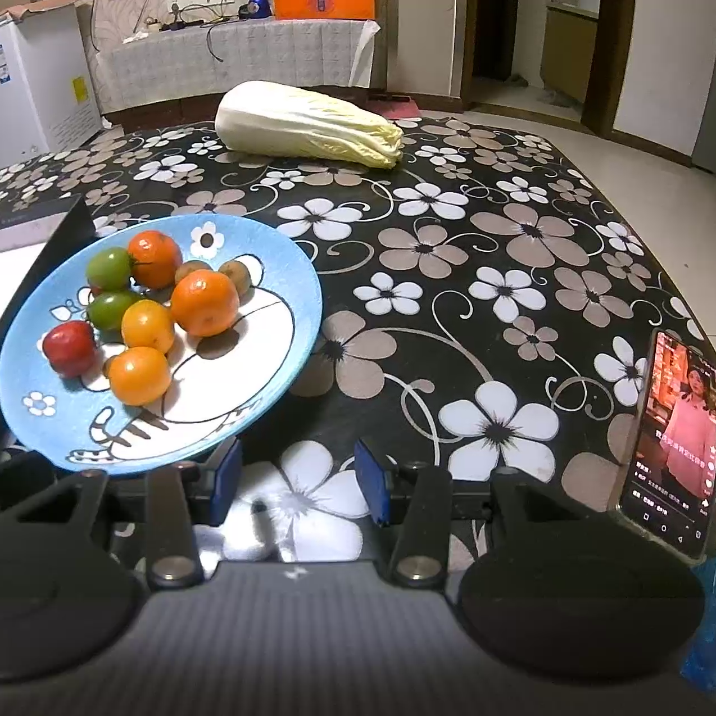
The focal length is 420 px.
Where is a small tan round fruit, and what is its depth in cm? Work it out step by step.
Position in the image: (233, 270)
Endpoints: (226, 261), (249, 288)
Apparent span = √((249 − 226)² + (288 − 261)²) = 35 px
True span ≈ 2.2 cm
Distance = focal length × true span ÷ apparent span = 420 × 2.2 ÷ 35 = 26.4 cm
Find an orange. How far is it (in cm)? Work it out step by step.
Position in the image: (205, 298)
Endpoints: (171, 303), (239, 303)
Apparent span = 239 − 171 = 68 px
True span ≈ 3.9 cm
Distance = focal length × true span ÷ apparent span = 420 × 3.9 ÷ 68 = 24.1 cm
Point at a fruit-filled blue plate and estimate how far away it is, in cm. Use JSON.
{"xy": [71, 420], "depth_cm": 21.0}
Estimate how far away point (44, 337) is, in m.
0.245
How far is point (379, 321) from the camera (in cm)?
25.8
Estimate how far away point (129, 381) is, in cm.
20.2
